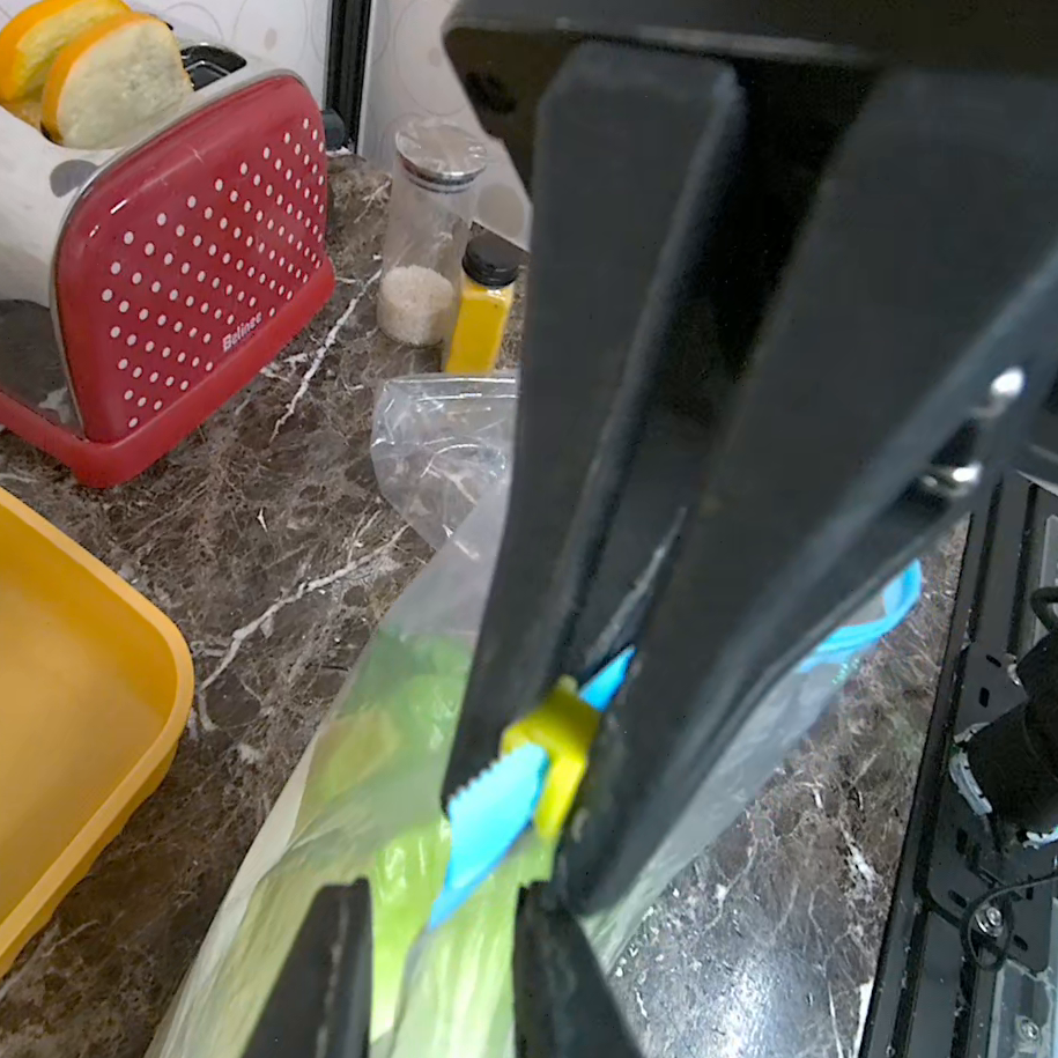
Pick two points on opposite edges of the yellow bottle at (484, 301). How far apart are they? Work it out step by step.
True span ≈ 10.3 cm
Opposite edges: (471, 373), (496, 236)
Apparent span = √((496 - 471)² + (373 - 236)²) = 139 px
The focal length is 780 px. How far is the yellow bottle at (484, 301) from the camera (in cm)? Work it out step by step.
Distance from the camera = focal length · true span / apparent span = 780 · 10.3 / 139 = 57.8 cm
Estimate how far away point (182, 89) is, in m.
0.486
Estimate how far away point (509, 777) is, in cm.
8.1
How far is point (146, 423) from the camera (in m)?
0.511
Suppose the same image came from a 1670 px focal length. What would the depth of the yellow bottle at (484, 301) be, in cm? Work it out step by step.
Distance from the camera = focal length · true span / apparent span = 1670 · 10.3 / 139 = 123.7 cm
